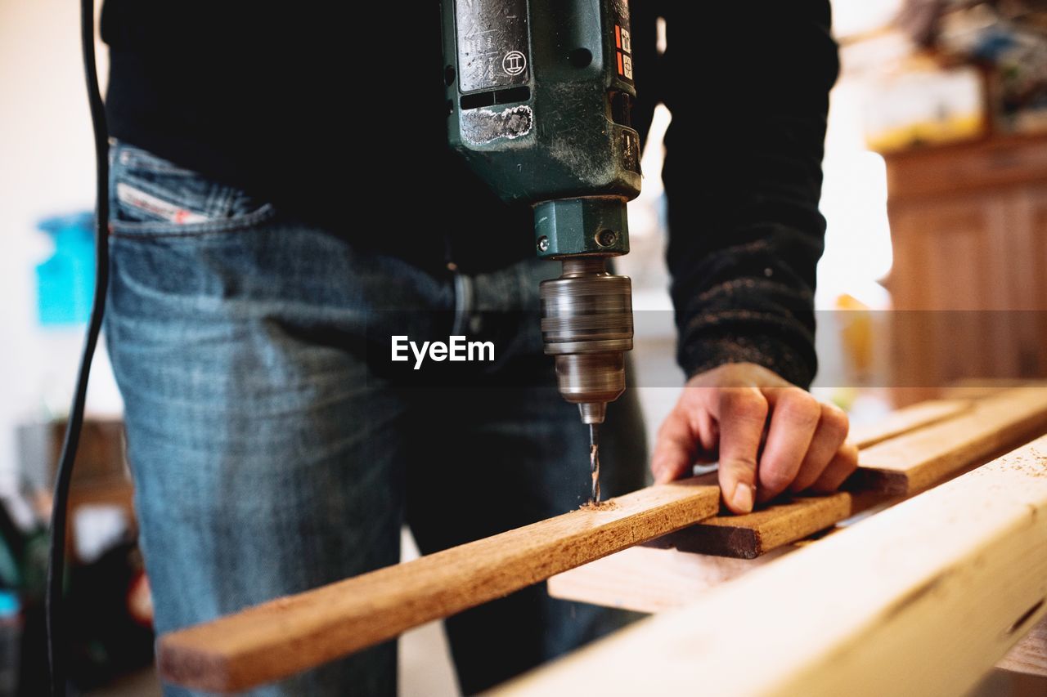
Between the drill bit and the blue jeans, the lens is nearest to the drill bit.
Straight-line distance, the blue jeans at (332, 420) to the drill bit at (595, 462): 18 cm.
From the viewpoint of this photo, pixel (343, 533) is 66 cm away.
Compared with pixel (613, 196), pixel (374, 514) is farther from the lens by 17 cm.
In this image, the depth of pixel (763, 297) is roughly 66 cm.
